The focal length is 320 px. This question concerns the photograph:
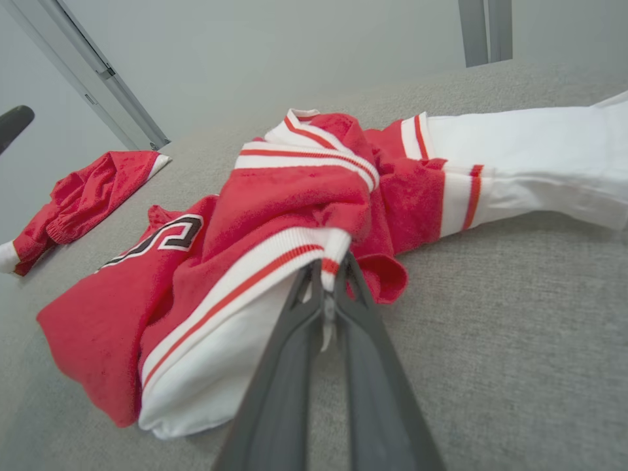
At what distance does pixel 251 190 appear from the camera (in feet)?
0.433

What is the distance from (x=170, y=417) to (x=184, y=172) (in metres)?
0.318

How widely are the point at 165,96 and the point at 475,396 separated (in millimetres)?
1115

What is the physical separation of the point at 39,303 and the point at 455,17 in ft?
2.276

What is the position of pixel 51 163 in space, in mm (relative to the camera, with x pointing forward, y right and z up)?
(899, -739, 202)

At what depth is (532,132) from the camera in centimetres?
18.4

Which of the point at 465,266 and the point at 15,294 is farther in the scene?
the point at 15,294

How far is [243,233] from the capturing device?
12.4cm

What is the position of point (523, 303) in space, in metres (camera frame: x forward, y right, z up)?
(0.129, 0.084, -0.028)

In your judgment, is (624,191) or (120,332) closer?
(624,191)

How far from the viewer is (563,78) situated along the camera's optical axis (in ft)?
0.754

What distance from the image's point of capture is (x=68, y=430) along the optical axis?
0.195m

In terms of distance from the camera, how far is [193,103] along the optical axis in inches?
37.39

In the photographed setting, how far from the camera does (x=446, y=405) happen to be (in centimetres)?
11.7

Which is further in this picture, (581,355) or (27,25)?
(27,25)

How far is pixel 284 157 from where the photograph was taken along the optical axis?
0.469 ft

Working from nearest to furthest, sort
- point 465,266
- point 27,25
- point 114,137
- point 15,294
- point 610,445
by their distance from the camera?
1. point 610,445
2. point 465,266
3. point 15,294
4. point 27,25
5. point 114,137

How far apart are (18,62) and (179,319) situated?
1.092 meters

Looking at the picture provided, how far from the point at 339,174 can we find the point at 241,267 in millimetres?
49

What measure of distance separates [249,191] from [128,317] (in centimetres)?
8.9

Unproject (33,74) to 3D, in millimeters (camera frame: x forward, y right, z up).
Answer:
(840, -749, 432)

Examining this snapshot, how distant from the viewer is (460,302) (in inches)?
5.48

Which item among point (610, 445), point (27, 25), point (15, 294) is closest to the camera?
point (610, 445)
